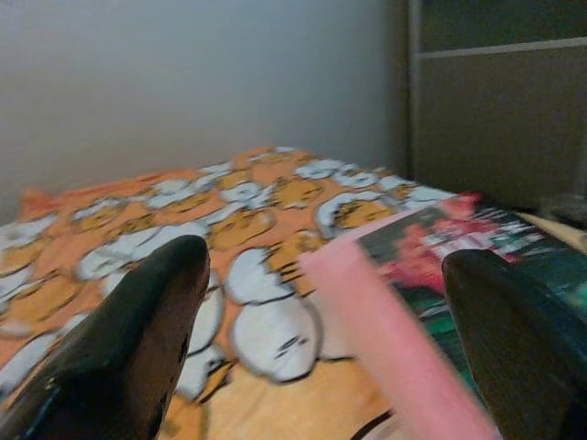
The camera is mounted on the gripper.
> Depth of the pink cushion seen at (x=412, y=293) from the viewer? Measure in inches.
11.8 in
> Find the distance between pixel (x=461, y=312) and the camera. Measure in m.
0.092 m
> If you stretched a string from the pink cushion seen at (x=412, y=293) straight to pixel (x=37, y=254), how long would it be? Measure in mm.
761 mm
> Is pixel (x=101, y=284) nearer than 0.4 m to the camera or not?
nope
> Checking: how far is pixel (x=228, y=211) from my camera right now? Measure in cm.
79.1 cm
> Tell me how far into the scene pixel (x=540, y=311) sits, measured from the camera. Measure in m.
0.067 m
